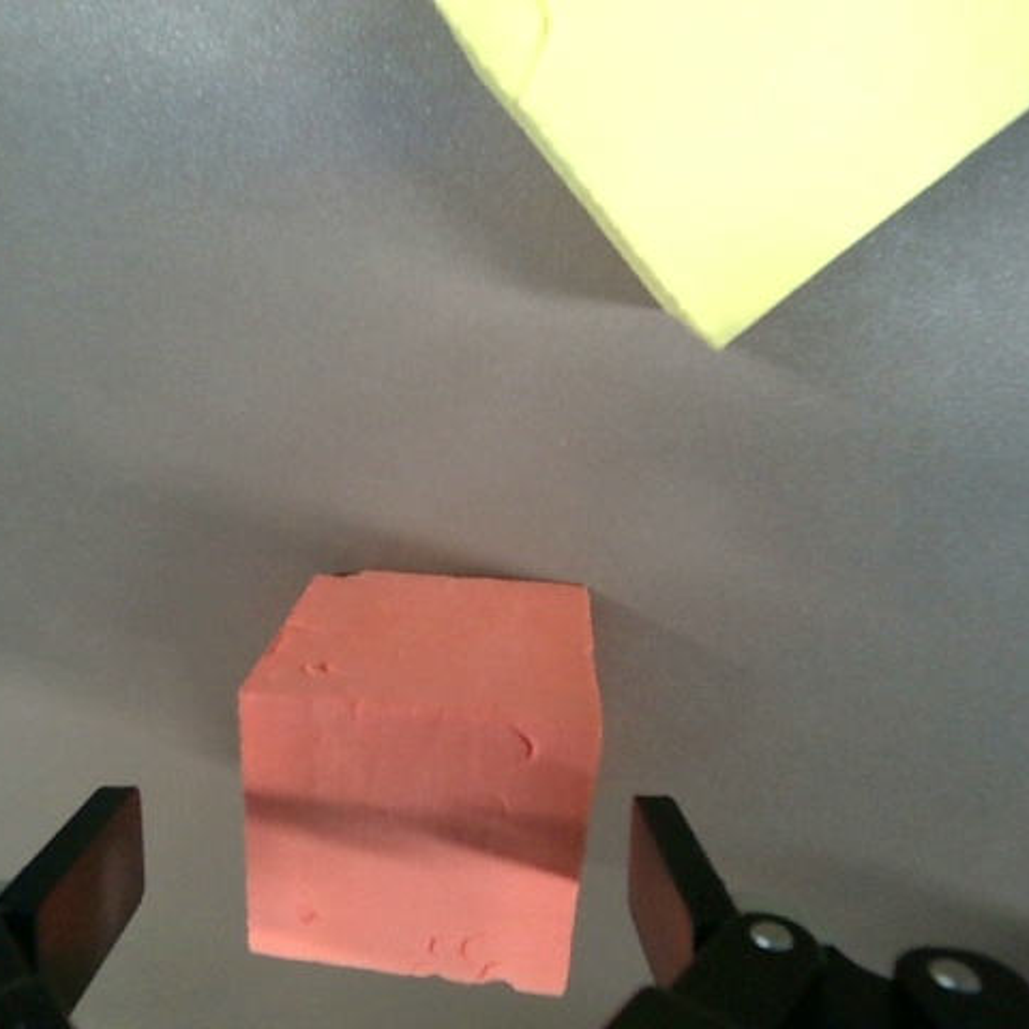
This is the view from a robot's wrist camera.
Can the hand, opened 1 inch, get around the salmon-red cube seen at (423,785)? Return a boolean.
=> false
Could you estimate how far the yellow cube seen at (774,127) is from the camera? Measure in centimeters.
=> 10.2 centimeters, roughly.
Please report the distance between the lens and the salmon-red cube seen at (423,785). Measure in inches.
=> Its depth is about 5.6 inches.
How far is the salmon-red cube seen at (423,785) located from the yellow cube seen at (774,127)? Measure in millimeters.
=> roughly 111 millimeters
